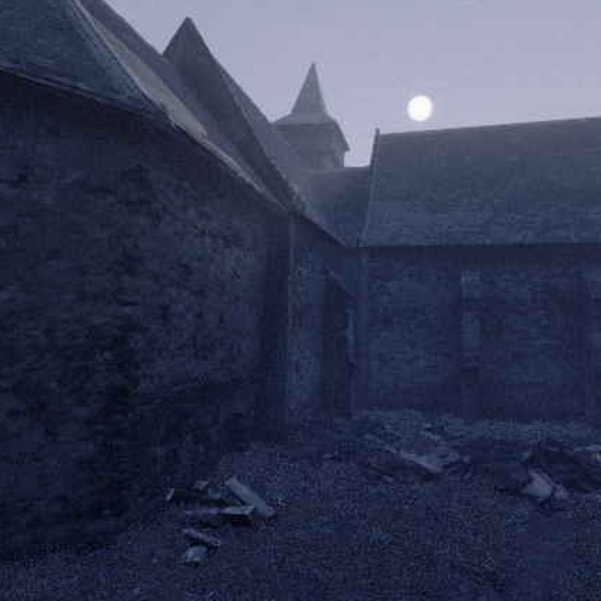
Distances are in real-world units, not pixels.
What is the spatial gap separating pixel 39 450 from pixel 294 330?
25.9ft

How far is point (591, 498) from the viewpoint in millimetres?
9046

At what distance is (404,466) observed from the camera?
37.0ft

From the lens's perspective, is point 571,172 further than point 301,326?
Yes

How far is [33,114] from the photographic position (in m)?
7.02

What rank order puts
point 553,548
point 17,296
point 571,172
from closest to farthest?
point 17,296
point 553,548
point 571,172

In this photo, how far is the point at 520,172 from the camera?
19153 mm

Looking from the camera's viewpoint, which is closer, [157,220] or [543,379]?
[157,220]

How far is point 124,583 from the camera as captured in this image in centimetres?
628

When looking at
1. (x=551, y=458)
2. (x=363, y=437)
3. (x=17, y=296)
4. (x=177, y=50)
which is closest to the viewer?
(x=17, y=296)

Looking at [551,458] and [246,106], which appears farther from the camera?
[246,106]

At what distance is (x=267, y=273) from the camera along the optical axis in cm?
1350

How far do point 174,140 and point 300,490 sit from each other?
726 centimetres

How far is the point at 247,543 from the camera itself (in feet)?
23.6

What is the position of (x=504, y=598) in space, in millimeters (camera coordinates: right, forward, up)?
(2866, 6427, -4150)

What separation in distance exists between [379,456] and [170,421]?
18.6 ft

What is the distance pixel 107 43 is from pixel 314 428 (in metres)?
11.1

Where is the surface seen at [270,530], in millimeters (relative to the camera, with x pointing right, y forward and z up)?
(-486, 7996, -3895)

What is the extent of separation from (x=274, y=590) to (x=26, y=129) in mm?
7461

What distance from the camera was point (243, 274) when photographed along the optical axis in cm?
1184

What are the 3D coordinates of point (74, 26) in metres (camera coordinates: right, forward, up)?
(-3.96, 8.07, 4.85)

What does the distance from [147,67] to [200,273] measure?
4.84 m

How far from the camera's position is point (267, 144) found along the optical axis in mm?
16702
